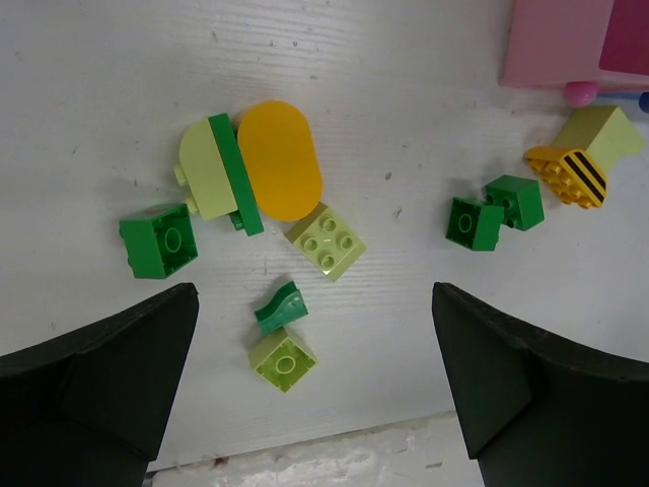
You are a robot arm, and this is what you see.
Of the two ends of the x-interval covering the dark green brick at 514,193 and the dark green curved lego at 285,308, which, right or left, is set by the dark green curved lego at 285,308?
Answer: Left
A vertical partition drawn in the image halfway between the dark green brick at 514,193 and the rounded yellow lego at 274,136 splits the picture in two. Which part holds the rounded yellow lego at 274,136: left or right?
Answer: Left
